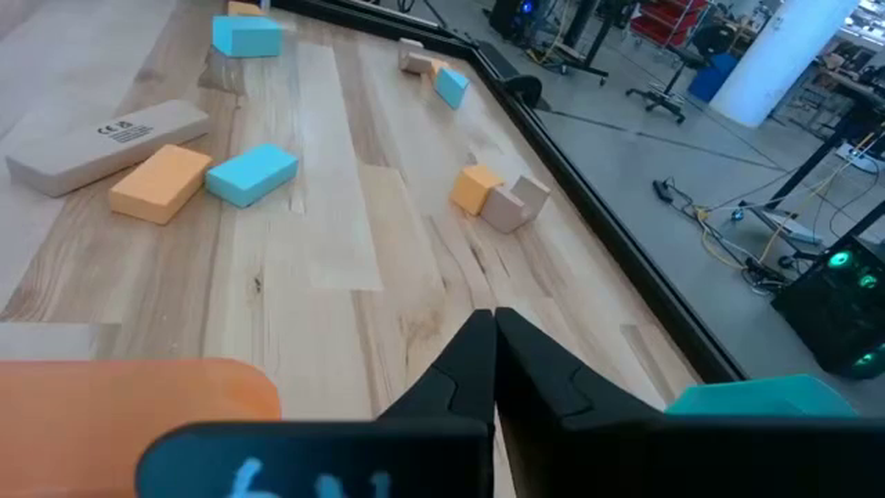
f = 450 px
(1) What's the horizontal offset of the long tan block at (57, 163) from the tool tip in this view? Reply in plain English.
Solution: Probably 23.4 centimeters left.
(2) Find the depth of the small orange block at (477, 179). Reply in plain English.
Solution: It's roughly 37.5 centimeters from the lens.
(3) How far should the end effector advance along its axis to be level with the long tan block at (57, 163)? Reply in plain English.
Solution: The long tan block at (57, 163): 15.7 centimeters.
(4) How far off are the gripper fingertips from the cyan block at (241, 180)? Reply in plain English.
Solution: Approximately 24.2 centimeters.
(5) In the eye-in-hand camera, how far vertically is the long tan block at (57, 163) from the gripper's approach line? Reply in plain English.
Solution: The long tan block at (57, 163) is 1.5 centimeters up.
